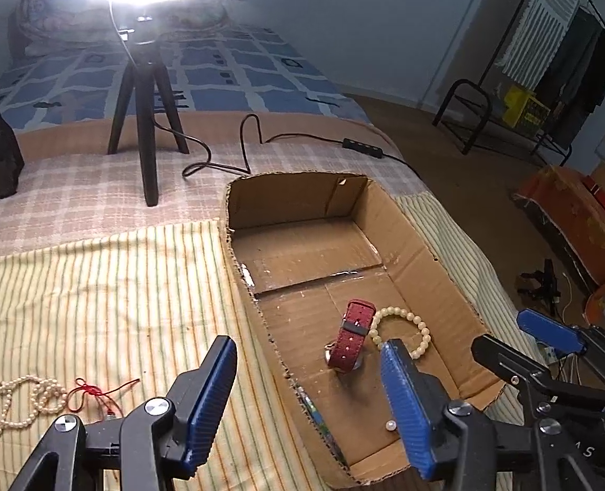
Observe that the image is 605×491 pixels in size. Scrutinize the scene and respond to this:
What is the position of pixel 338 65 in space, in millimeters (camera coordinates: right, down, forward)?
(198, -1014, 1616)

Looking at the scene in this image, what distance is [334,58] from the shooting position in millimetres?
1576

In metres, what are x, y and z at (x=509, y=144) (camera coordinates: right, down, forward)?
(1.734, -0.877, 2.237)

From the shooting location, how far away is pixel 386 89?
181.8 cm

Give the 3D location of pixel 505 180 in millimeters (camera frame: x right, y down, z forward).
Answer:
(1185, -395, 1605)

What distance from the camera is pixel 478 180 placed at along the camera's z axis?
1.469m

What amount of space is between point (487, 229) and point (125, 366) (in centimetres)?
132.1

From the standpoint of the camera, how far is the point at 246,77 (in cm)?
70.4

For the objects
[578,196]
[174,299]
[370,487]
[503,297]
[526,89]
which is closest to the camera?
[370,487]

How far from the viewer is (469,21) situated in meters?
1.489

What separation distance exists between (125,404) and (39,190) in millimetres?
285

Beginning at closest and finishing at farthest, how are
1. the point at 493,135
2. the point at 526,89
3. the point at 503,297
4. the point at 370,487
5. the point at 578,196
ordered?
the point at 370,487, the point at 503,297, the point at 578,196, the point at 526,89, the point at 493,135

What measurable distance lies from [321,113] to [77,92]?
0.516 meters

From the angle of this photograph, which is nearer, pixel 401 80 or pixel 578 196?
pixel 578 196

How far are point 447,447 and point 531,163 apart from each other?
2.859m

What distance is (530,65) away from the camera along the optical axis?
1366 millimetres

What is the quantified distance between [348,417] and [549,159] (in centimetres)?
330.5

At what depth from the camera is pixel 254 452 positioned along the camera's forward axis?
19.2cm

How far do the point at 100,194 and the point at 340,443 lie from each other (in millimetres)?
349

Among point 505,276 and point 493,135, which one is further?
point 493,135

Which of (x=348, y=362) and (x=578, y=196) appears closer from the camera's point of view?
(x=348, y=362)

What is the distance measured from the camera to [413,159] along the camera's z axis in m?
1.383

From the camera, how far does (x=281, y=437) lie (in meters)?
0.205
